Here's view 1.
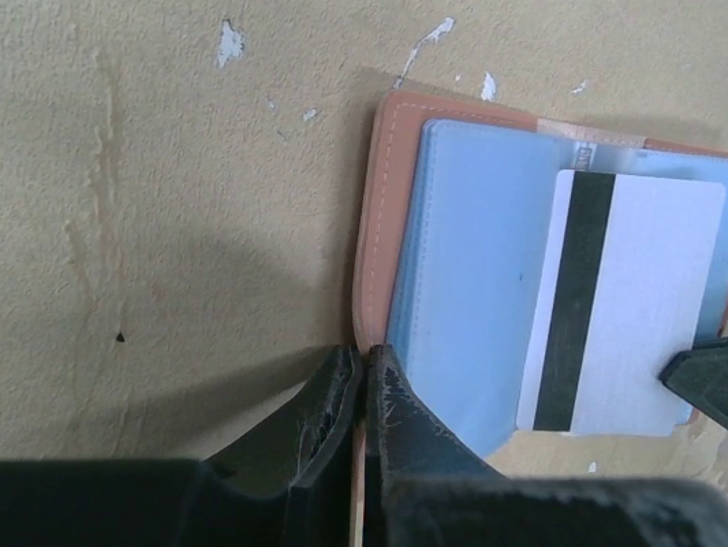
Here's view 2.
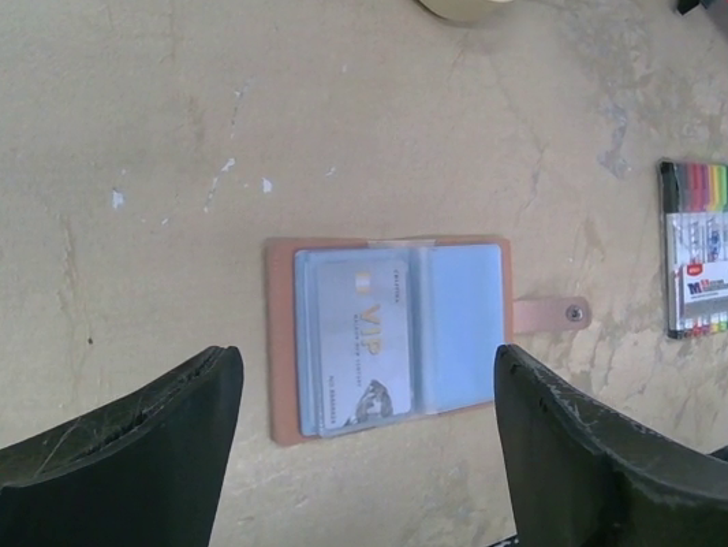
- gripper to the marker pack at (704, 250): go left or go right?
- That's right.
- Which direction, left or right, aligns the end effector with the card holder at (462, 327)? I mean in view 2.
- Right.
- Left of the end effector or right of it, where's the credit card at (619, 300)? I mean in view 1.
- From what I can see, right.
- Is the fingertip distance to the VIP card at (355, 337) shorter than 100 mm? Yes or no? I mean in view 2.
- no
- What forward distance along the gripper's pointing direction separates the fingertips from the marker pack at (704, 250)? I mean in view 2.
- 243 mm from the fingertips.
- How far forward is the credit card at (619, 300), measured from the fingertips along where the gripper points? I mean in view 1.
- Around 34 mm to go.
